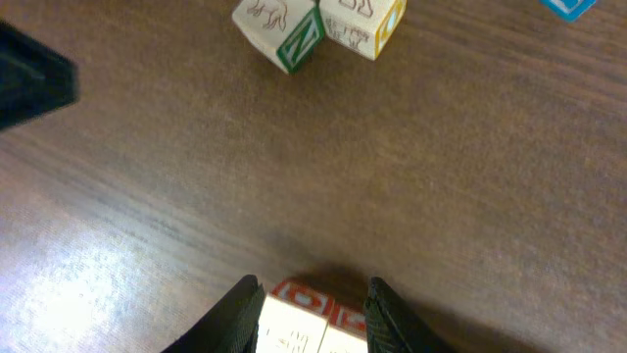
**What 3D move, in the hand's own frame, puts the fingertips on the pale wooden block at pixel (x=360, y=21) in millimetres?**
right 22 mm, up 75 mm and forward 86 mm

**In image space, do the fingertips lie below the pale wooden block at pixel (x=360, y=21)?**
yes

